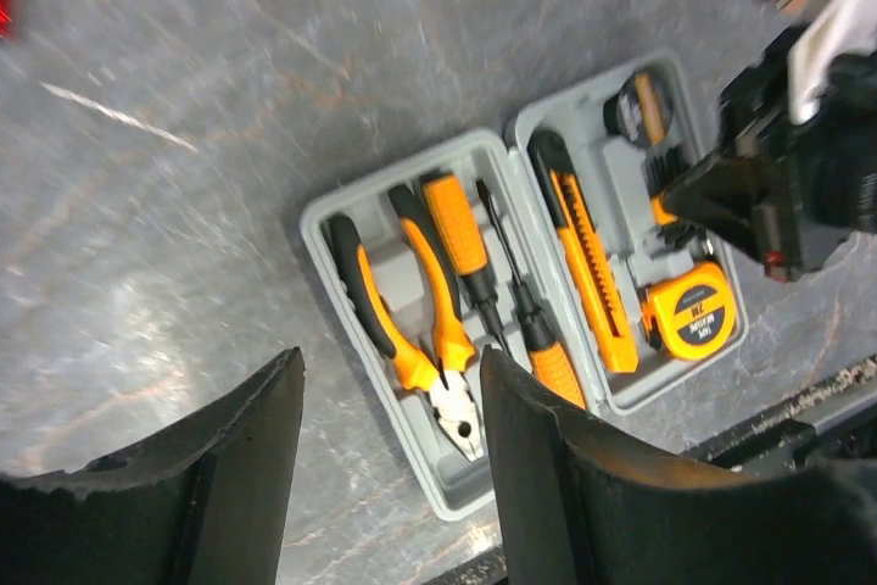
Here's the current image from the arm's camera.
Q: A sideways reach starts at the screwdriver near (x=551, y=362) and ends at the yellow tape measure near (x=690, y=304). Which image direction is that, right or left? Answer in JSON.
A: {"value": "right"}
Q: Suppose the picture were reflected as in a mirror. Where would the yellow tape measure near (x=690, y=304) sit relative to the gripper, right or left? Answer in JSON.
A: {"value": "left"}
